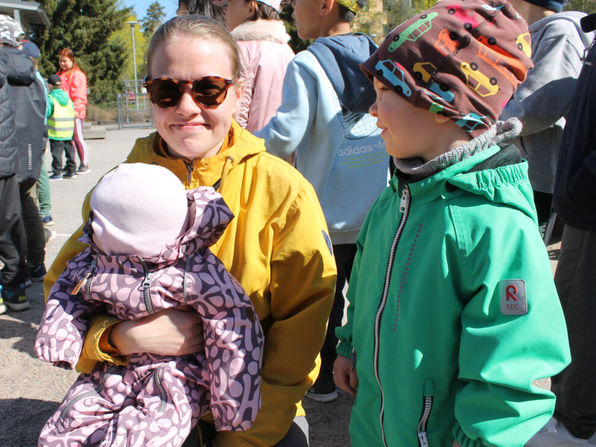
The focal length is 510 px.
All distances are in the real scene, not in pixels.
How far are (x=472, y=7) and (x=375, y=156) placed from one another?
142 cm

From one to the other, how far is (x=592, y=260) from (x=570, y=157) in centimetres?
46

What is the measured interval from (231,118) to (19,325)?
123 inches

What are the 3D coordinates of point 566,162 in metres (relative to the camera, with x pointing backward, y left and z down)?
(-2.28, -1.19, -0.27)

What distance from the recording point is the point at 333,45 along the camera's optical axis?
2.70 m

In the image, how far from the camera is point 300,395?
1.71 meters

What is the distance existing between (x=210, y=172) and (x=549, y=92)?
176cm

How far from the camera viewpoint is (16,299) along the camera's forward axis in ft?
13.9

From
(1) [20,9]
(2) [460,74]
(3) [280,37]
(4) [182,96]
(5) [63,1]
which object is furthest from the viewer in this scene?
(5) [63,1]

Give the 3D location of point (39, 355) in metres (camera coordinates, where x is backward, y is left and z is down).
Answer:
(-1.52, 0.77, 0.39)

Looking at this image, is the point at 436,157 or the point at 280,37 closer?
the point at 436,157

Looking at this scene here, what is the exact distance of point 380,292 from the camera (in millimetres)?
1529

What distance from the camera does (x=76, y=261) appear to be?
166 centimetres

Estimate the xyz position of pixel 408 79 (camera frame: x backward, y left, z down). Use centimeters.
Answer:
(-143, -31, -40)

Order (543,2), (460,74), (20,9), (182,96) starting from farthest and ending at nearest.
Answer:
(20,9) → (543,2) → (182,96) → (460,74)

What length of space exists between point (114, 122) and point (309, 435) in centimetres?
2703

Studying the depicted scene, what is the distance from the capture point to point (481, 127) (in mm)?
1443

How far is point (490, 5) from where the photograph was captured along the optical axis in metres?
1.41

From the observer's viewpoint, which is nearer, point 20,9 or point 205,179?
point 205,179

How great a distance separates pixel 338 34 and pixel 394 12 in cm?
3612

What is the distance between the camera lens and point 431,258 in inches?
53.9

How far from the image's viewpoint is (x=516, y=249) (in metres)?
1.28

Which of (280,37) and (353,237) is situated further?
(280,37)
